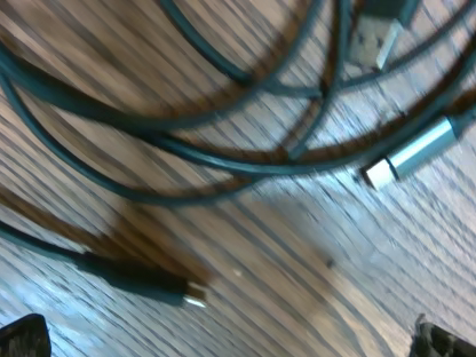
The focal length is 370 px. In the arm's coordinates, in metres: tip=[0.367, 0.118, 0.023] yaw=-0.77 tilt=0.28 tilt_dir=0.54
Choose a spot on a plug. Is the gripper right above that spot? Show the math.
Plug: at (374, 50)
Where the gripper would land: (224, 290)
Offset right in the image ≈ 0.044 m
Offset up in the image ≈ 0.076 m
Image right, in the arm's axes = (cos(yaw), sin(yaw)) = (cos(-0.77), sin(-0.77)) = (0.718, -0.696)
Image up, in the arm's axes = (-sin(yaw), cos(yaw)) = (0.696, 0.718)
Move = offset right × image right + offset up × image up = 0.044 × (0.718, -0.696) + 0.076 × (0.696, 0.718) = (0.084, 0.024) m
New position = tip + move = (0.367, 0.118) + (0.084, 0.024) = (0.451, 0.142) m
Length of the move = √(0.084² + 0.024²) = 0.087 m
Lined up (within 0.02 m)? 0.087 ≥ 0.02, so no
